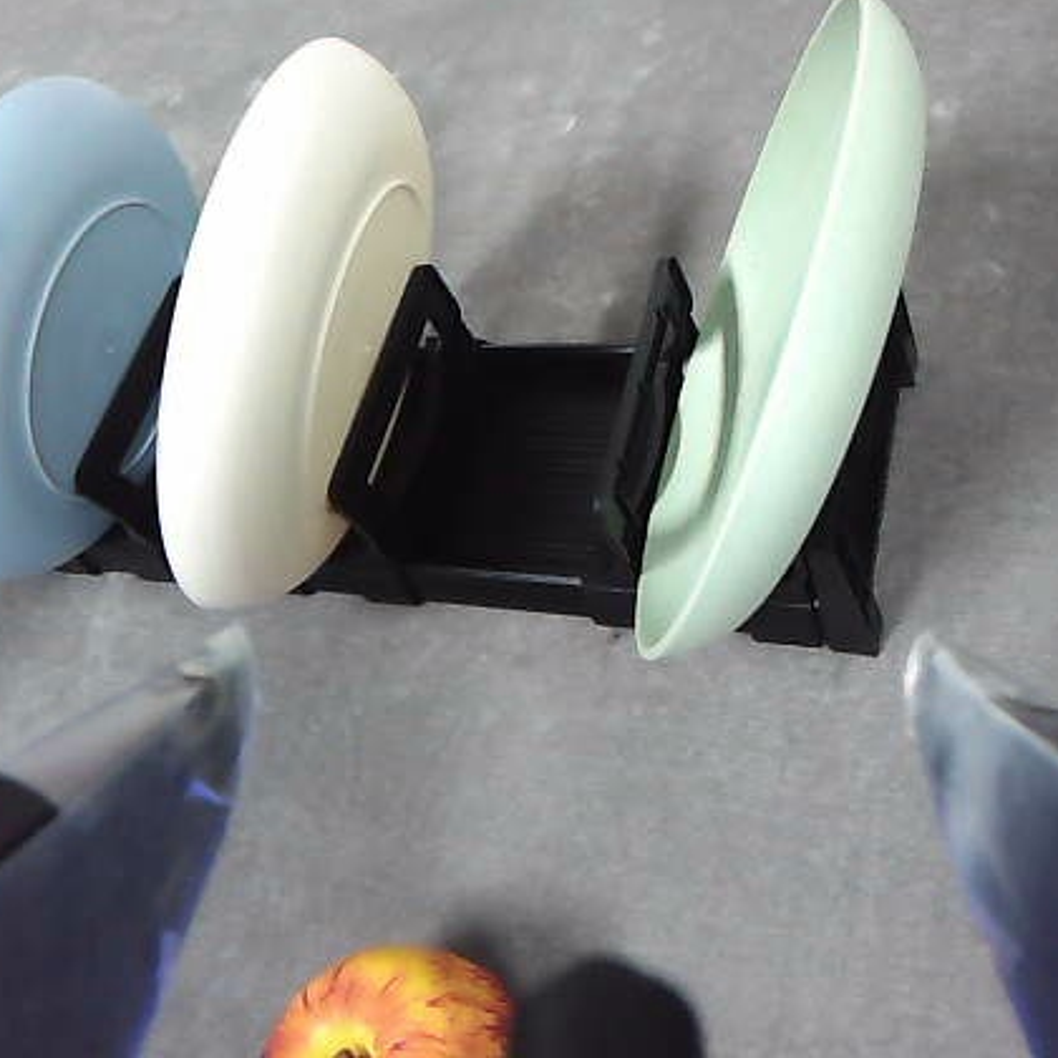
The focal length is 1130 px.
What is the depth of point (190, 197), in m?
0.48
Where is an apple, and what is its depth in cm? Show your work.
Location: (391, 1003)
Edges: (290, 1001), (512, 1001)
Span in the image = 512 - 290 = 222 px
Real span ≈ 6.2 cm
Depth = focal length * real span / span in the image = 1130 * 6.2 / 222 = 31.6 cm
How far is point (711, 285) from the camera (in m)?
0.48
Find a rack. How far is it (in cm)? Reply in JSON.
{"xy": [517, 467], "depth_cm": 46.2}
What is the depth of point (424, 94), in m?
0.62
